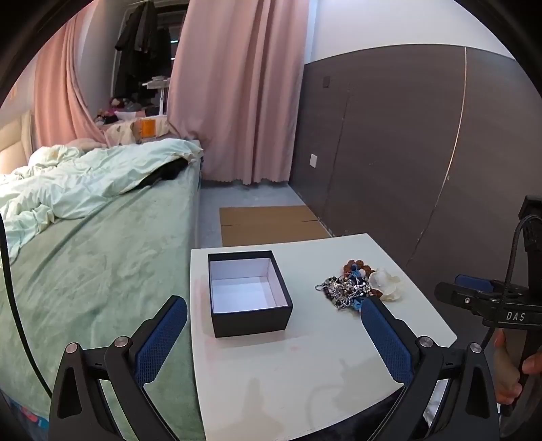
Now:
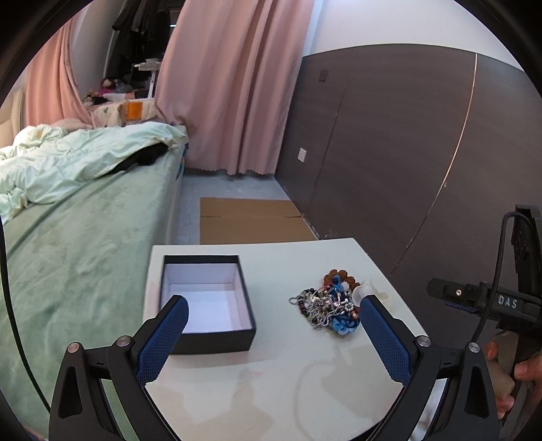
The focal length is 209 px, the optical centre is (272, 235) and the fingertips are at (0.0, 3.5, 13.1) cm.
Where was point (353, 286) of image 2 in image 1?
[369, 273]
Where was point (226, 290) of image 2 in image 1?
[261, 282]
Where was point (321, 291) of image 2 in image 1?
[342, 278]
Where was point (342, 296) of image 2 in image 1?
[360, 280]
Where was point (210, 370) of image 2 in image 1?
[253, 347]
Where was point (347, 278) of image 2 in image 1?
[363, 266]
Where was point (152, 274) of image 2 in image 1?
[194, 273]
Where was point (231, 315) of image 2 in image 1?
[267, 302]
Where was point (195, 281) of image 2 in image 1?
[234, 276]
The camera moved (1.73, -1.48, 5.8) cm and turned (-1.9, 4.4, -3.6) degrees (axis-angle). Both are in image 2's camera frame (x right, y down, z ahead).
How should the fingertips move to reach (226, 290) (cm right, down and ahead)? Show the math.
In image 1: (261, 282)
Lens distortion: too large to triangulate
Depth: about 29.6 cm
Right of the camera: about -6.9 cm
Down from the camera: about 8.1 cm
Offset = (right, down, depth) - fingertips = (-6.9, 8.1, 29.6) - (0.0, 3.5, 13.1) = (-6.9, 4.6, 16.5) cm
Between the fingers? no
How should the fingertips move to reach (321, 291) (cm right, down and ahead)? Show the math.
In image 1: (342, 278)
Lens distortion: small
Without the rotation = (342, 278) rotated by (1.9, -4.4, 3.6) degrees = (322, 274)
Shift in y = 274 - 291 = -17 px
Pixels from centre = 274 - 235 = 39 px
Depth = (focal length * move down - pixels from centre * move ahead) / shift = (209 * (-1.48) - 39 * 5.8) / (-17) = (-309.32 - 226.2) / (-17) = -535.52 / (-17) = 31.5 cm
Right of the camera: about 7.7 cm
Down from the camera: about 8.7 cm
Offset = (right, down, depth) - fingertips = (7.7, 8.7, 31.5) - (0.0, 3.5, 13.1) = (7.7, 5.2, 18.4) cm
Between the fingers? no
